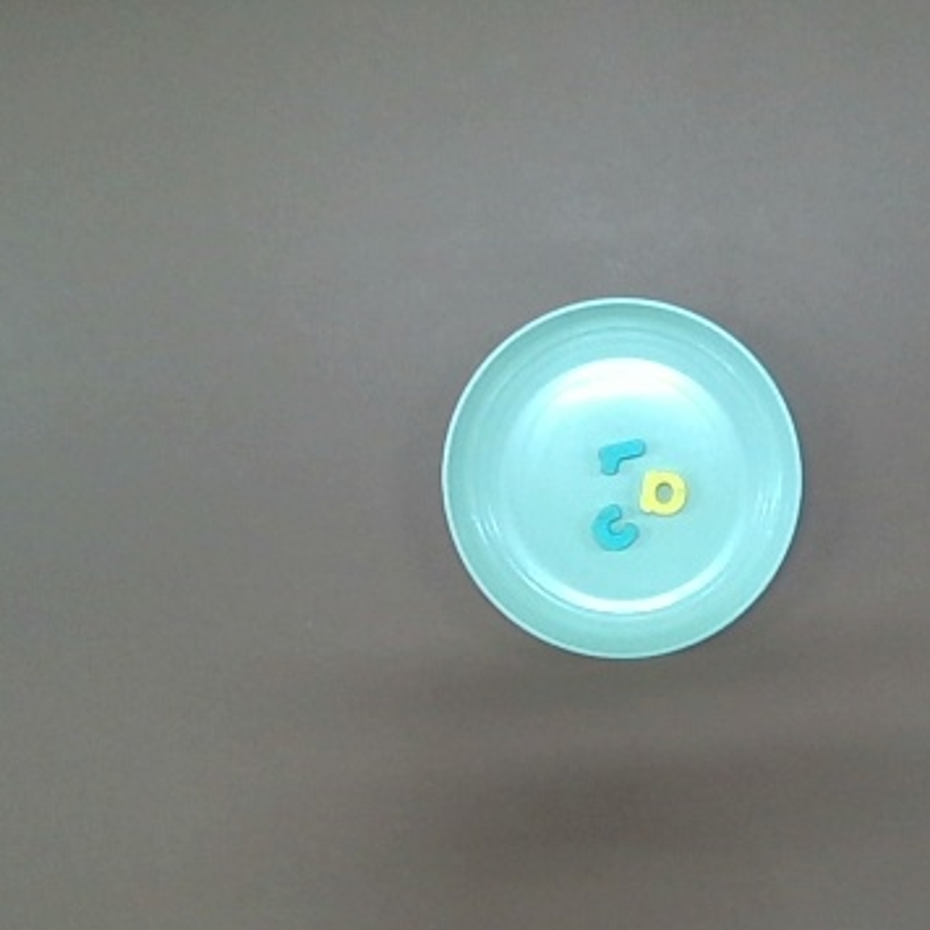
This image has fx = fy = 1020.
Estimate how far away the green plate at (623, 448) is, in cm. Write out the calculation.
True span ~ 19.7 cm
Opposite edges: (621, 299), (621, 657)
Apparent span = 657 - 299 = 358 px
Distance from the camera = focal length * true span / apparent span = 1020 * 19.7 / 358 = 56.1 cm
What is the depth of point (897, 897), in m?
0.618
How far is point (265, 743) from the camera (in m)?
0.613
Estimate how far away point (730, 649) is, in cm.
59.6
